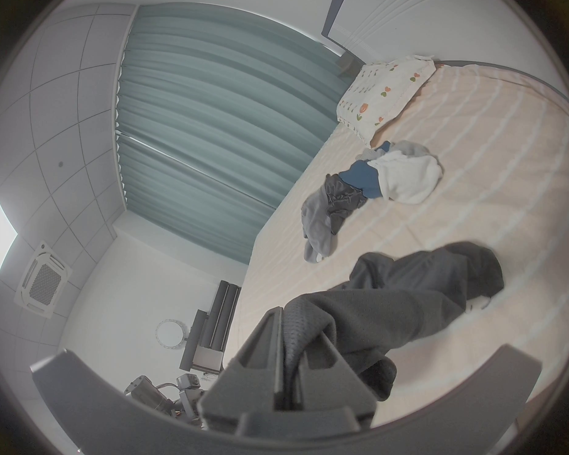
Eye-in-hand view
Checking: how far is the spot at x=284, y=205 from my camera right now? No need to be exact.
140 cm.
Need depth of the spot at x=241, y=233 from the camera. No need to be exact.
245 cm.
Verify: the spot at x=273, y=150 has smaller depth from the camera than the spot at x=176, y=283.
Yes.
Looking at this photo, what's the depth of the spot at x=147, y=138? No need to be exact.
140 cm.
